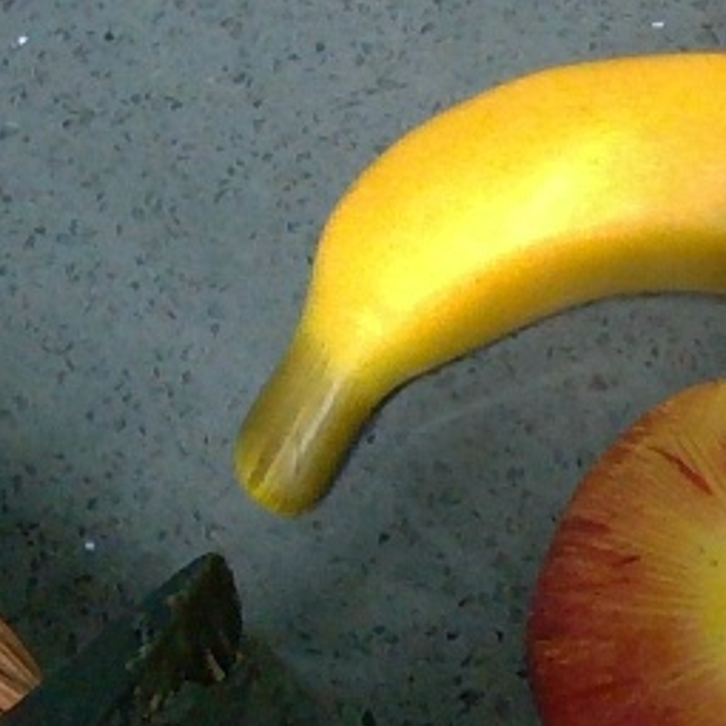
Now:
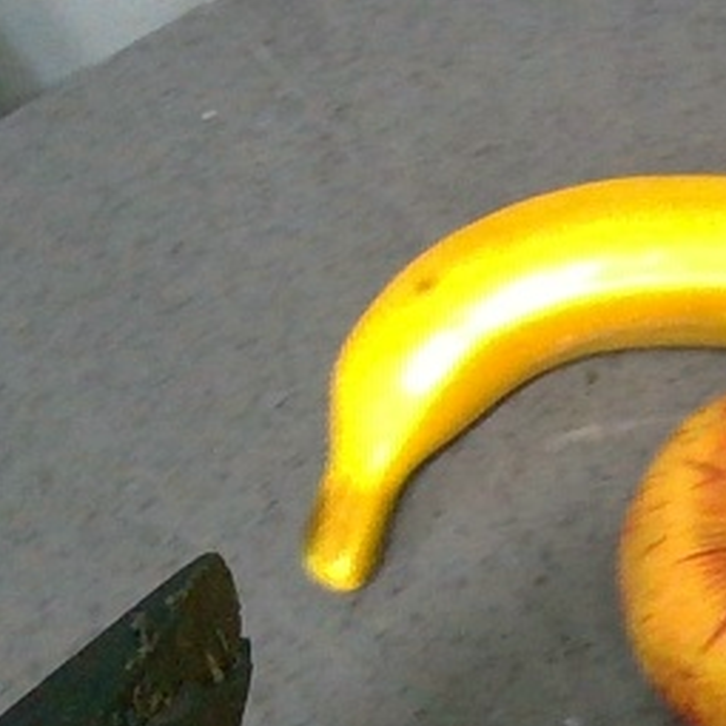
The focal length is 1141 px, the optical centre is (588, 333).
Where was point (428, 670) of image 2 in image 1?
out of view
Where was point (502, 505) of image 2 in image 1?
out of view
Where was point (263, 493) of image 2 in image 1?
out of view
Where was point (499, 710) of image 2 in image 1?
out of view
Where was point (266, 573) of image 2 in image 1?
out of view
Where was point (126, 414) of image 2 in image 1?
out of view
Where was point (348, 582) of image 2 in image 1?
out of view
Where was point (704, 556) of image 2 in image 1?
out of view
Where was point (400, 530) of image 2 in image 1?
out of view
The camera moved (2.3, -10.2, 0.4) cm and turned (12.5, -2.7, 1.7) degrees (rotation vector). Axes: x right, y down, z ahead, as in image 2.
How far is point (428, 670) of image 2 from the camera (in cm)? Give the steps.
Same point in image 1: out of view, so can't triangulate
Depth by eye ~ 24.9 cm
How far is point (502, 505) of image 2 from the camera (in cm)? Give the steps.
Same point in image 1: out of view, so can't triangulate
Depth by eye ~ 26.9 cm
